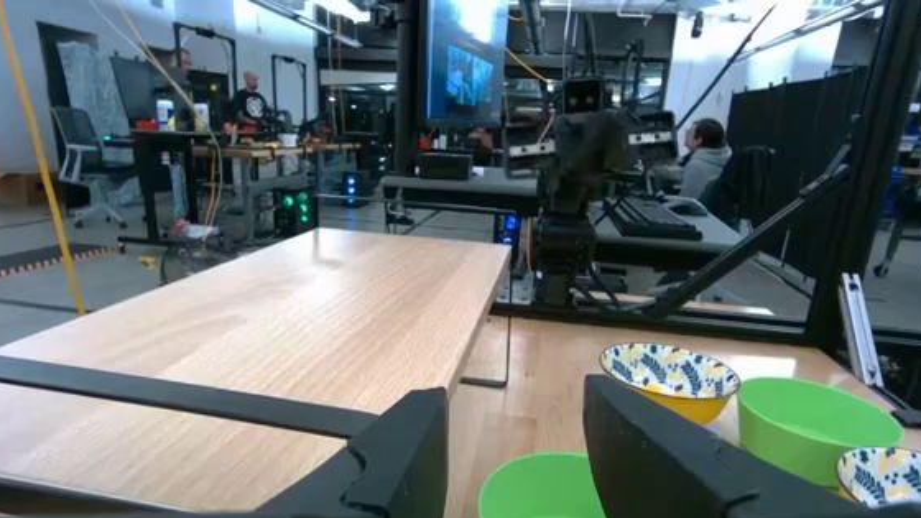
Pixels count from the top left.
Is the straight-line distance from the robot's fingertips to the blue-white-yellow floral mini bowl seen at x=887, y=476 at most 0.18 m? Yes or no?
No

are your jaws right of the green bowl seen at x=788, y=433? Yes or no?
No

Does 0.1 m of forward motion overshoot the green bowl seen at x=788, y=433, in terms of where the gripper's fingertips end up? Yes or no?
No

